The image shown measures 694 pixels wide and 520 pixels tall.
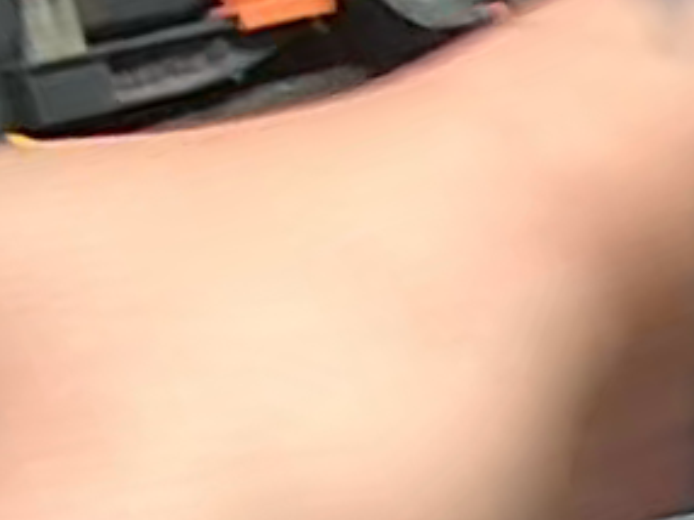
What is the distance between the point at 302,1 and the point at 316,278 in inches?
11.16

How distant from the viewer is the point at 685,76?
0.535 ft

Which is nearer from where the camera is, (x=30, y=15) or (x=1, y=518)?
(x=1, y=518)

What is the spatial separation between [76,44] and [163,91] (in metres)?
0.02

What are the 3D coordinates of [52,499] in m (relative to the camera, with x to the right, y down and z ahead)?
(-0.022, 0.017, 0.123)

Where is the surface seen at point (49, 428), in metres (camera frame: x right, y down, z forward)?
(-0.022, 0.013, 0.126)

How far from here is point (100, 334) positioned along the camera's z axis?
13.1 centimetres

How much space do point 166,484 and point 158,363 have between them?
0.035 feet

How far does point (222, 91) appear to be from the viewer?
410 mm

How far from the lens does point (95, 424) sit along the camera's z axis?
0.13 m

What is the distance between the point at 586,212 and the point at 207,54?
0.26 meters

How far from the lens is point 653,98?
0.530 ft

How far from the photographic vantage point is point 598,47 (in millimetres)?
165

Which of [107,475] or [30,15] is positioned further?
[30,15]

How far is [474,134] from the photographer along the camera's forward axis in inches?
6.07

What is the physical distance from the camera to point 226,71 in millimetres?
410

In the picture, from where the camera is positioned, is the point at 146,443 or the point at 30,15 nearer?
the point at 146,443

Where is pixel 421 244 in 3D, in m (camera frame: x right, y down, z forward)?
(0.006, -0.001, 0.144)

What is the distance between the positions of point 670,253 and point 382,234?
31mm

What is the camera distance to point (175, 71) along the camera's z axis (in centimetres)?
40.4
